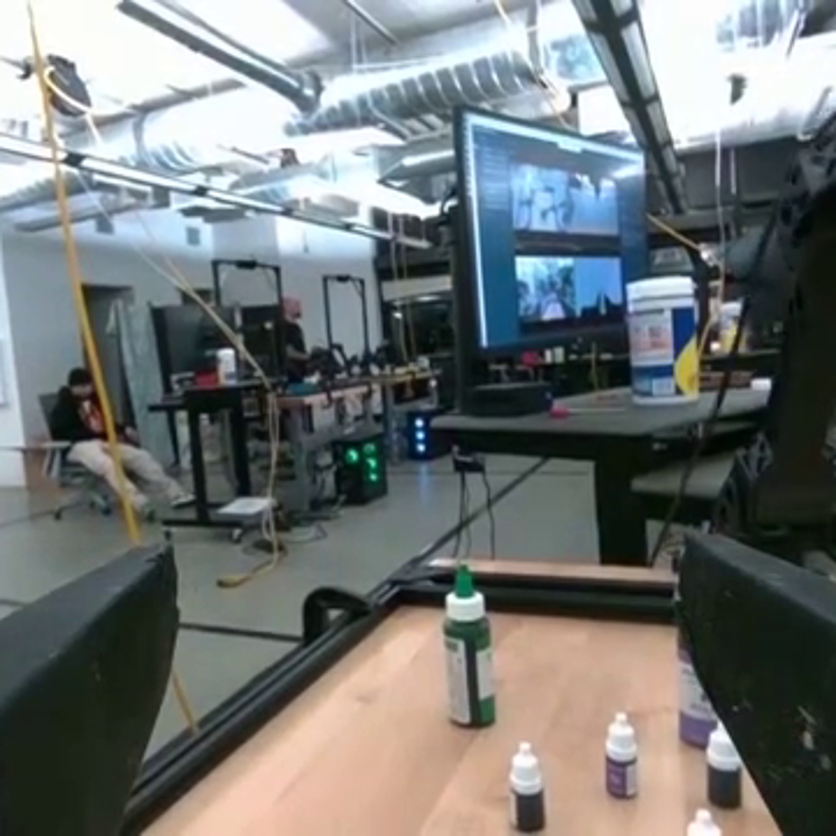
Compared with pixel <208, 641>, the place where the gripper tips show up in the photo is higher.
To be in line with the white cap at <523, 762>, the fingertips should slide 0.089 m to the right.
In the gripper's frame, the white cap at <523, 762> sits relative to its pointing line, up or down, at 0.279 m down.
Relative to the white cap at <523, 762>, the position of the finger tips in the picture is higher.
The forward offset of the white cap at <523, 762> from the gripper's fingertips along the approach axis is 0.247 m.
